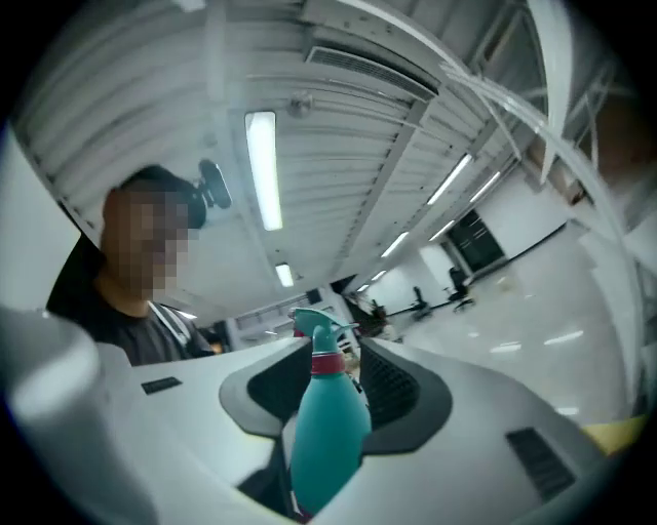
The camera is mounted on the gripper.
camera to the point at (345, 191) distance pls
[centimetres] 217.7 cm
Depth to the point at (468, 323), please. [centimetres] 250.2 cm
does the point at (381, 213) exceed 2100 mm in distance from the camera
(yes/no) Yes
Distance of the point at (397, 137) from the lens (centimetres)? 156.1 cm
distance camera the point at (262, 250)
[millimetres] 2269 mm
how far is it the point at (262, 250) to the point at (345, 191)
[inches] 61.2 in
